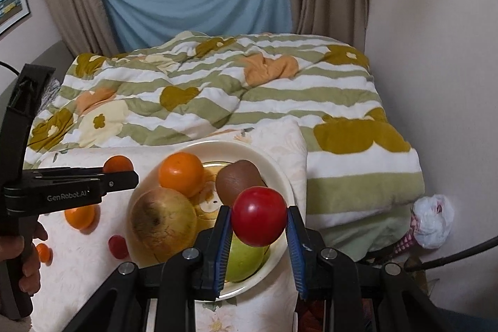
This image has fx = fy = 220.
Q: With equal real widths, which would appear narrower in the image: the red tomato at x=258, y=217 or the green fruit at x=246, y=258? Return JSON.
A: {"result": "the green fruit"}
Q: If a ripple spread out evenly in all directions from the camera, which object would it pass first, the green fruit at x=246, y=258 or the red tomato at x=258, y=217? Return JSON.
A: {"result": "the red tomato"}
